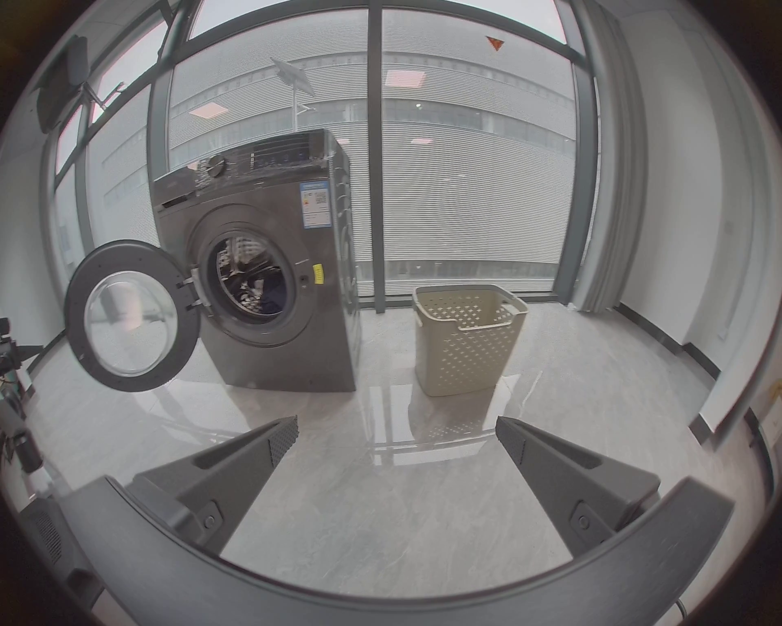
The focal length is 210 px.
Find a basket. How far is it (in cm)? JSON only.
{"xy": [467, 351], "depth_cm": 65.0}
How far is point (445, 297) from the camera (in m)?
0.82
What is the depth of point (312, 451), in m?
0.56
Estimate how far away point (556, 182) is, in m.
1.08
